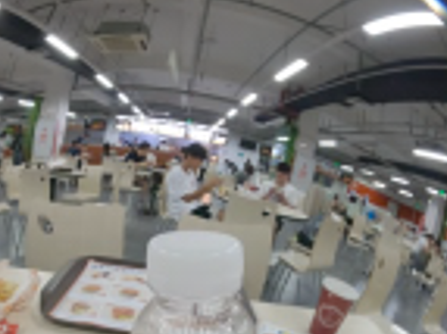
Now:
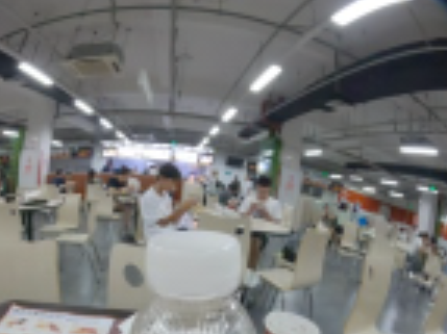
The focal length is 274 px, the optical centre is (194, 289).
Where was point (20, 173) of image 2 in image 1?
[35, 142]
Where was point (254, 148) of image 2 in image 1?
[269, 133]
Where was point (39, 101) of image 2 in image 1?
[58, 73]
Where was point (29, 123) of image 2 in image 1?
[46, 94]
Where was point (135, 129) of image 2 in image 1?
[151, 105]
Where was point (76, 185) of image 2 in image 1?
[91, 157]
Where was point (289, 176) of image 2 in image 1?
[302, 164]
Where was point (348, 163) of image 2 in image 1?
[361, 157]
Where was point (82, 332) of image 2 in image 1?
hidden
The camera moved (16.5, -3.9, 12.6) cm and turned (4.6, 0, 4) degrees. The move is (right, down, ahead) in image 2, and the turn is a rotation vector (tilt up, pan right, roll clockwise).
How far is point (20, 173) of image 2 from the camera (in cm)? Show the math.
Match in image 1: (35, 142)
Lens distortion: too large to triangulate
Estimated depth: about 542.3 cm
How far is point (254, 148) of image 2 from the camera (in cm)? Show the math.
Match in image 1: (269, 133)
Lens distortion: too large to triangulate
Estimated depth: about 717.9 cm
